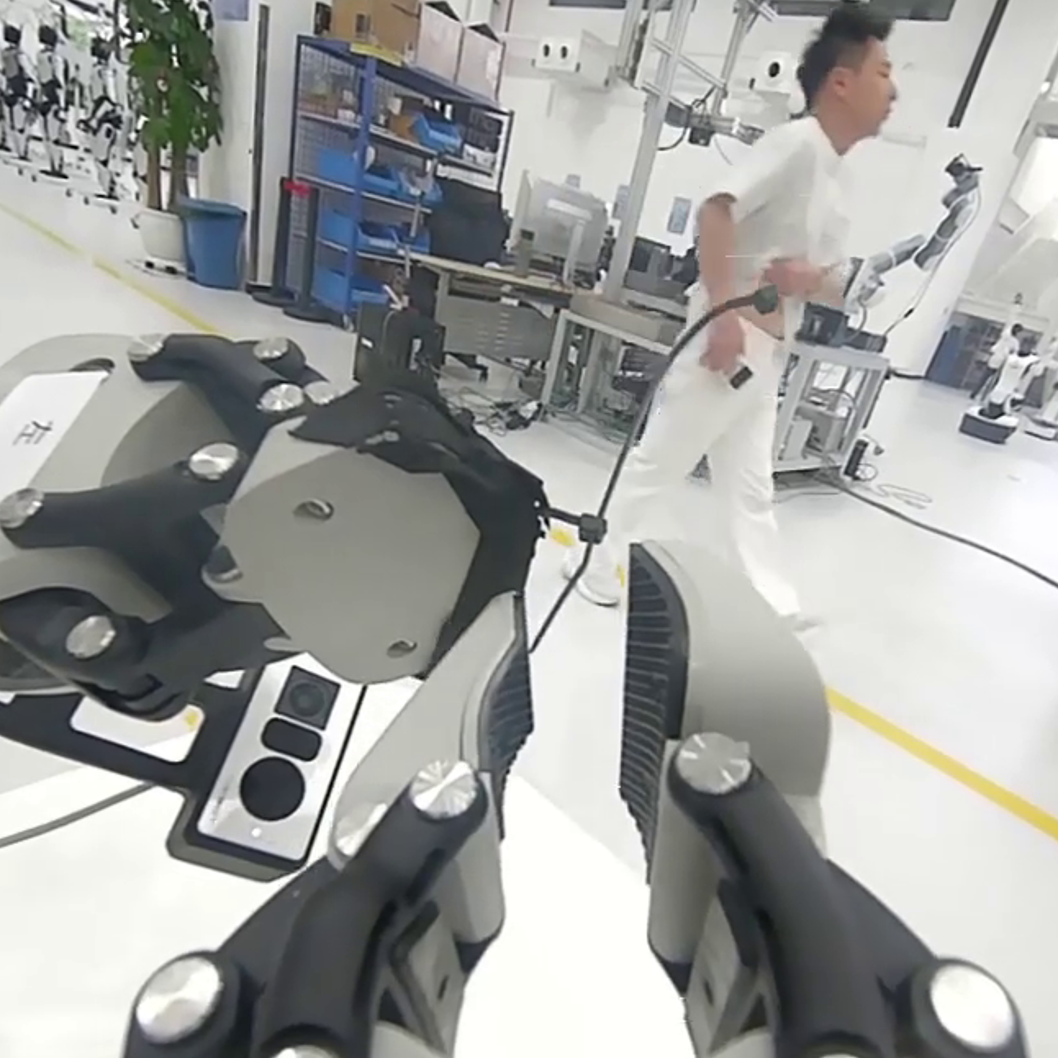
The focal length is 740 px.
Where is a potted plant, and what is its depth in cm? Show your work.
Pixel: (162, 10)
Edges: (133, 105), (221, 95)
Size in the image = √((221 − 133)² + (105 − 95)²) = 89 px
Physical size ≈ 51.1 cm
Distance = focal length × physical size ÷ size in the image = 740 × 51.1 ÷ 89 = 424.9 cm
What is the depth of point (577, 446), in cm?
385.7
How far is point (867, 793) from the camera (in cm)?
177.7
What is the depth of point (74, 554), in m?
0.122
